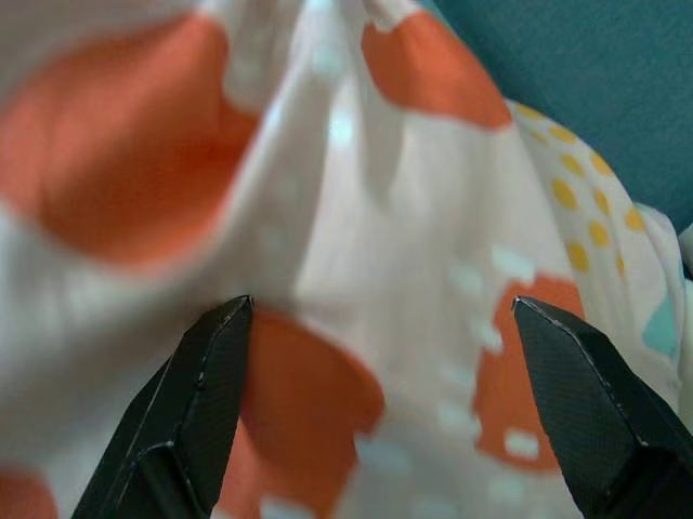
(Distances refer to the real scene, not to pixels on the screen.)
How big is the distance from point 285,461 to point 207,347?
0.042 m

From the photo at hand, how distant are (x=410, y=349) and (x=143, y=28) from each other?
0.099m

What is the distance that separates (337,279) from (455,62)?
8.9cm

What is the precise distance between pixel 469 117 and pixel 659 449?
10.8 centimetres

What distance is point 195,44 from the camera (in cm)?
9.5

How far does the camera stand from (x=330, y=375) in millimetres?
113

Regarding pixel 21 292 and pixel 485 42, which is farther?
pixel 485 42

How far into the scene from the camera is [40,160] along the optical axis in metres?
0.081

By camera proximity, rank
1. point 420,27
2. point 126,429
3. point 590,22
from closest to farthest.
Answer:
point 126,429 → point 420,27 → point 590,22

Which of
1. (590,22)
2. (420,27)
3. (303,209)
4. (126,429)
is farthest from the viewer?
(590,22)

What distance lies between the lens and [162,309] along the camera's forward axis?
0.092 metres

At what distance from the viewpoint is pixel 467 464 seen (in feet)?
0.408

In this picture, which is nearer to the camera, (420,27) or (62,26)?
(62,26)

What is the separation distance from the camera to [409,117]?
12.9cm

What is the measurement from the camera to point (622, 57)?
0.306 m

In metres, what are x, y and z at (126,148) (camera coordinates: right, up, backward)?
(-0.043, 0.021, -0.086)

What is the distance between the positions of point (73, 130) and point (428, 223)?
0.282 feet

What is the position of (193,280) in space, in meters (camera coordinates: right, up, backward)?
(-0.033, -0.006, -0.095)

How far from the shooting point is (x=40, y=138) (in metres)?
0.083

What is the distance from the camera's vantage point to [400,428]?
0.118 m

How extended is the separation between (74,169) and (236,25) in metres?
0.049

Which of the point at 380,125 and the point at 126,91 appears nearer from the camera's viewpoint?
the point at 126,91

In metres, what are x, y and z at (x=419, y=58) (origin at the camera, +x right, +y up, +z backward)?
(0.024, 0.065, -0.145)
